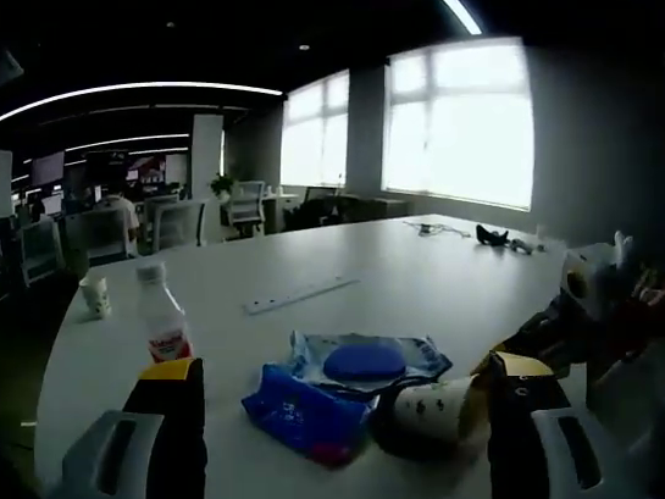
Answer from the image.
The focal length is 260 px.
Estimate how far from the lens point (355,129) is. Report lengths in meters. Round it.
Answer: Roughly 3.15 meters.
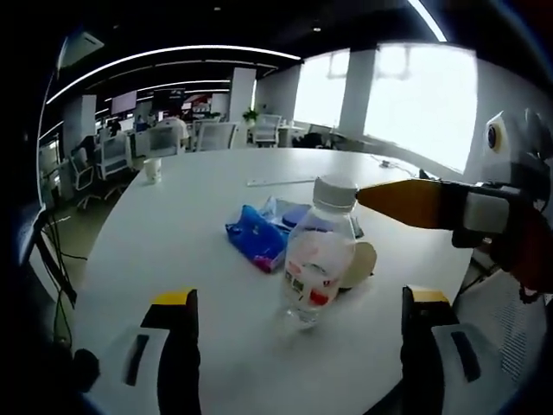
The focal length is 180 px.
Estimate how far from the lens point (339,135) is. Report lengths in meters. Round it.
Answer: Roughly 2.73 meters.
